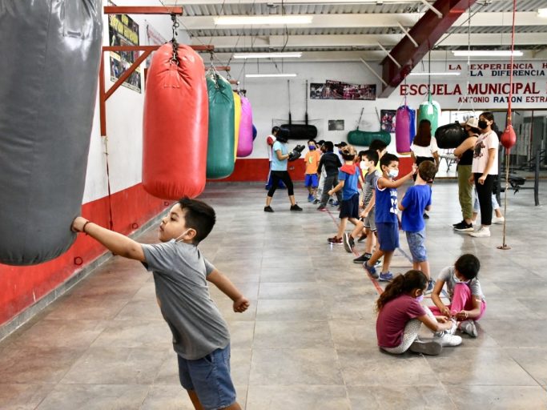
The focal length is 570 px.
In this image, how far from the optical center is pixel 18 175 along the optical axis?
198 cm

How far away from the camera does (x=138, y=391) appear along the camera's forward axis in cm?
329

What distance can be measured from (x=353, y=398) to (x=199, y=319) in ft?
4.02

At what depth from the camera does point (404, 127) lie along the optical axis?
1298 centimetres

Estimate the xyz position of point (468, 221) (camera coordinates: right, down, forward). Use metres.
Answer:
(2.90, 0.24, 8.42)

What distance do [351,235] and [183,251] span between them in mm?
4787

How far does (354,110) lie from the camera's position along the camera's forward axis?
16941 mm

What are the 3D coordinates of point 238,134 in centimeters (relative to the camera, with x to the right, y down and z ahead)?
(-44, -88, 707)

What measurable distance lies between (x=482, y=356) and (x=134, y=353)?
7.64 feet

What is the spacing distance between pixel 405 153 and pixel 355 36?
3.44 meters

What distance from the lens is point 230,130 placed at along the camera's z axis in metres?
4.41

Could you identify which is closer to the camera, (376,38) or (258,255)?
(258,255)

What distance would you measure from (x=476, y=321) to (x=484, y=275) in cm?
159

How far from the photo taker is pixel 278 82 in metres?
16.9

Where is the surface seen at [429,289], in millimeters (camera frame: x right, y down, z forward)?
(1423, 770, 5175)

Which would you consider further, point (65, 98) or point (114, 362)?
point (114, 362)

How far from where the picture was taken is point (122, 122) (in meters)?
7.73

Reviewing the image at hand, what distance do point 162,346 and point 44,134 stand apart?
7.64 feet

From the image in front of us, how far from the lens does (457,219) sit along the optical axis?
31.5 feet

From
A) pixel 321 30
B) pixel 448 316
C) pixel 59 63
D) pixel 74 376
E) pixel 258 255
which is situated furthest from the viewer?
pixel 321 30

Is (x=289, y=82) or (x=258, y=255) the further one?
(x=289, y=82)

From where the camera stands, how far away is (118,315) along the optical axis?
4685 millimetres

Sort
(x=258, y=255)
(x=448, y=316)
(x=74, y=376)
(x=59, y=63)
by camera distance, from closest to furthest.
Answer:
(x=59, y=63)
(x=74, y=376)
(x=448, y=316)
(x=258, y=255)
